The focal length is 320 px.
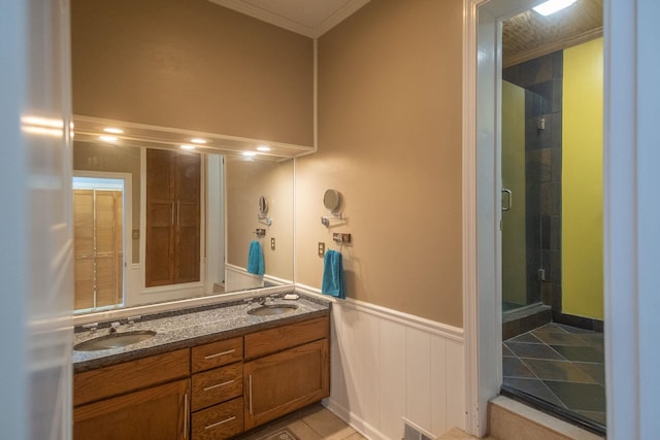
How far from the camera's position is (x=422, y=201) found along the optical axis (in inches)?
72.1

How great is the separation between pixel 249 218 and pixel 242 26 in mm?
1453

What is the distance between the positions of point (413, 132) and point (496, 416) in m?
1.55

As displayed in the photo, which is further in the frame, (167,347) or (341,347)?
(341,347)

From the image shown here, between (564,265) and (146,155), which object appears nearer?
(146,155)

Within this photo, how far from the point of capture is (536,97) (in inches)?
127

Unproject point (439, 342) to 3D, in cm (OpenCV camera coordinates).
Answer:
(59, 66, 174)

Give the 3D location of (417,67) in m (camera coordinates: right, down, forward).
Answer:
(0.50, -0.88, 1.85)

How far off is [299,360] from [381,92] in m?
1.93

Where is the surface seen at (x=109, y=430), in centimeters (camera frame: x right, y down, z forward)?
(-111, 106, 162)

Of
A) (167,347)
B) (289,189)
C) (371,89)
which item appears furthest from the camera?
(289,189)

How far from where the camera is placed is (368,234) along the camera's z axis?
85.6 inches

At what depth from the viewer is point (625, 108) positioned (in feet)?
1.12

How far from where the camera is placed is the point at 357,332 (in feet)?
7.45

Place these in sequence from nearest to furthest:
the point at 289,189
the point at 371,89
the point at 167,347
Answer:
the point at 167,347 → the point at 371,89 → the point at 289,189

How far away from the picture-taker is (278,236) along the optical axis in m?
2.84

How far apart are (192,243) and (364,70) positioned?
177cm

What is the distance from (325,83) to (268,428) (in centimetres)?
258

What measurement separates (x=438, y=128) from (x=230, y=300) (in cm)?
194

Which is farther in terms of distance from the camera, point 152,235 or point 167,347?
point 152,235

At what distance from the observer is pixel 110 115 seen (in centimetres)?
179

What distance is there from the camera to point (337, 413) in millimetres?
2395

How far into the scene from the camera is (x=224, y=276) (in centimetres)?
259
